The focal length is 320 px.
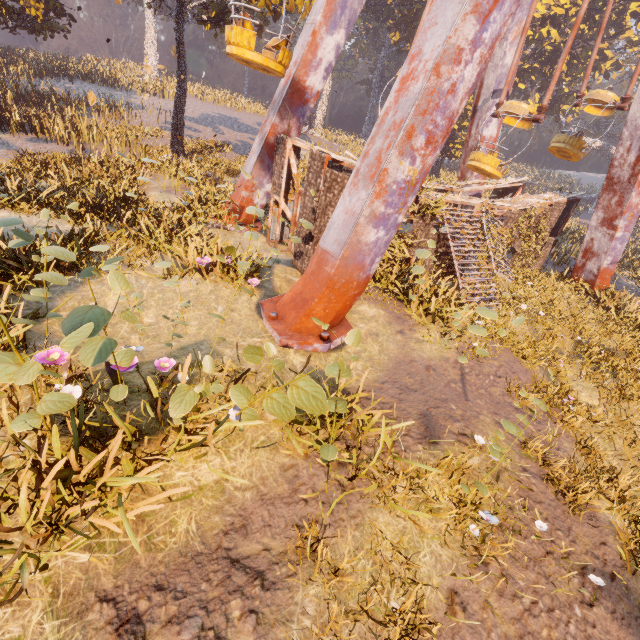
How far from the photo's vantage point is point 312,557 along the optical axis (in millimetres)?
4195

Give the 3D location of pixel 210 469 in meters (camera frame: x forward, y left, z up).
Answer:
(4.67, 1.60, -2.18)

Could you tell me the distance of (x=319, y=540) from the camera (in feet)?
13.8

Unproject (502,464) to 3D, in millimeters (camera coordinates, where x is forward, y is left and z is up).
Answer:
(5949, -3393, -2686)

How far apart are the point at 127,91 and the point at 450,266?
122 feet

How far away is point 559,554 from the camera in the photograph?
4.79 m

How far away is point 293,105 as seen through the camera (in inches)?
488

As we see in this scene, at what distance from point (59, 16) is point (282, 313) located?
24.7m

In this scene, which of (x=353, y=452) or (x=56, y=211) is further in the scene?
(x=56, y=211)

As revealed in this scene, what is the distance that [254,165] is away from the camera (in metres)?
13.3

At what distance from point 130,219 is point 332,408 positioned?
11.2 meters

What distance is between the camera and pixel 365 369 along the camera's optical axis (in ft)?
26.5

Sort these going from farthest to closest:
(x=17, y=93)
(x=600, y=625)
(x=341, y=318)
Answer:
(x=17, y=93)
(x=341, y=318)
(x=600, y=625)

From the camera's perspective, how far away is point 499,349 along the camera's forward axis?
948 centimetres

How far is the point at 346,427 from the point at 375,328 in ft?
14.0

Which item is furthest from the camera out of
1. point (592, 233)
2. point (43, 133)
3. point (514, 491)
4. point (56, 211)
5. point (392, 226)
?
point (43, 133)

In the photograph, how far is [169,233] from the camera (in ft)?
34.7

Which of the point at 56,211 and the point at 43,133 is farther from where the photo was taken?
the point at 43,133

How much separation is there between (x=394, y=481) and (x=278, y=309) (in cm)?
536

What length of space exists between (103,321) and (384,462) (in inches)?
177

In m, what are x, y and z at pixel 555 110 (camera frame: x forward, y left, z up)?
(34.00, -25.02, 22.26)

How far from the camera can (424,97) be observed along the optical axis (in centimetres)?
670
